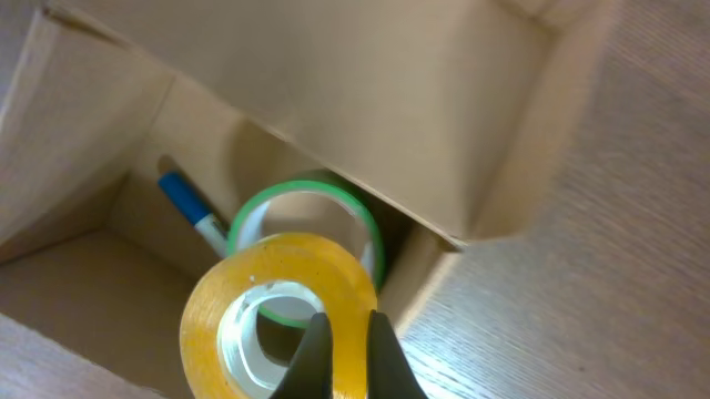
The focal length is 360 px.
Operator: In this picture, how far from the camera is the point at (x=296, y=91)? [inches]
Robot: 5.9 inches
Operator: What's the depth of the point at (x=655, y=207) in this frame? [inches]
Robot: 9.8 inches
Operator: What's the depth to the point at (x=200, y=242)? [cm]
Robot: 25.9 centimeters
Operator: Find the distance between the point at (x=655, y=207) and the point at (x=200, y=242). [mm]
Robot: 323 millimeters
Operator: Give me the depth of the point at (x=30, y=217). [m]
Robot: 0.189 meters
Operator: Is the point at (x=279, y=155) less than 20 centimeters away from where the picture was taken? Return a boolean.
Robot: False
